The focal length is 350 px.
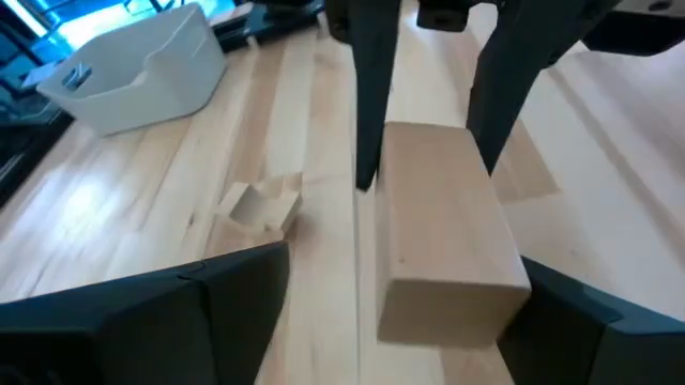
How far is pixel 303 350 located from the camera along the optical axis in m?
0.202

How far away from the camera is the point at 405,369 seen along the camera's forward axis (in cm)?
18.2

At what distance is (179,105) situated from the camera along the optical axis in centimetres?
41.9

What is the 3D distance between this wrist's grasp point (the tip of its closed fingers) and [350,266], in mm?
121

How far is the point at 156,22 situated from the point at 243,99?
0.190m

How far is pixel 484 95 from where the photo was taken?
0.127 m

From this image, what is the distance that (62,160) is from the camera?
458 millimetres

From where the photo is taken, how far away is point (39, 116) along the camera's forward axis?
0.511m

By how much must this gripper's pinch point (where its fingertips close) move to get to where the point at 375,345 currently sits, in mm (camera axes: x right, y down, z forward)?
(6, 65, 83)

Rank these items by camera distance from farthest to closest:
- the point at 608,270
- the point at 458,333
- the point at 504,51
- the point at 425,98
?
the point at 425,98
the point at 608,270
the point at 504,51
the point at 458,333

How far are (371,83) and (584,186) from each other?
0.549 feet

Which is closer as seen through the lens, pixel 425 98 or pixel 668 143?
pixel 668 143

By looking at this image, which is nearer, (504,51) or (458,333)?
(458,333)

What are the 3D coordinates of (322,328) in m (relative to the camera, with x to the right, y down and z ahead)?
(-0.014, 0.079, 0.207)

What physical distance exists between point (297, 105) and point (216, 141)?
0.311 feet

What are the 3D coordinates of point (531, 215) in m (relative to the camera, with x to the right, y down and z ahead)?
(0.114, 0.012, 0.211)

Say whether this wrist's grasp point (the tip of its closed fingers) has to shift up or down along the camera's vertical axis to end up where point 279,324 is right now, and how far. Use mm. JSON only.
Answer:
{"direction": "down", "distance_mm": 61}

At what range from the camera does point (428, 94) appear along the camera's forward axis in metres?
0.314

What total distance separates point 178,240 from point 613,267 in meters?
0.305

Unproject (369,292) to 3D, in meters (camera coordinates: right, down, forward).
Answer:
(0.015, 0.059, 0.212)

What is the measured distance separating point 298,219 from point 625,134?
233 millimetres

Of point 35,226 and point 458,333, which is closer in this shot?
point 458,333

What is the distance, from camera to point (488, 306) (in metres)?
0.078

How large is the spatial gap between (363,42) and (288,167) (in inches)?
7.86

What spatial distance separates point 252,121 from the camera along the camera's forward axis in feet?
1.236

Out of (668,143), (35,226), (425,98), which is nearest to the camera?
(668,143)

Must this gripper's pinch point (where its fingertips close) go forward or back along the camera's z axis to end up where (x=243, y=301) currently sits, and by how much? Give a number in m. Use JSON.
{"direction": "back", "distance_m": 0.036}
